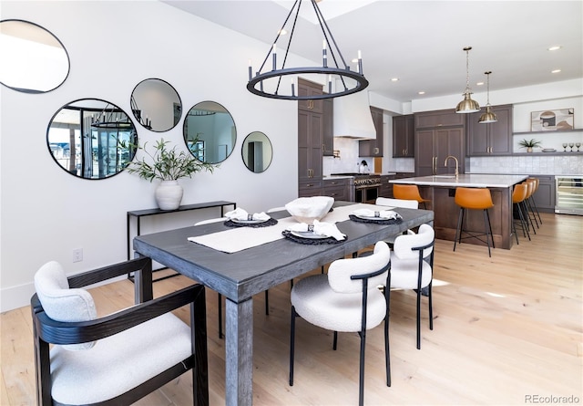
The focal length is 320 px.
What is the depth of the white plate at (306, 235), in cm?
167.0
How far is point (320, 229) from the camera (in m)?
1.673
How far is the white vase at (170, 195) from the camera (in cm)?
314.1
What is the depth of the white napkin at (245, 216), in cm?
218.2
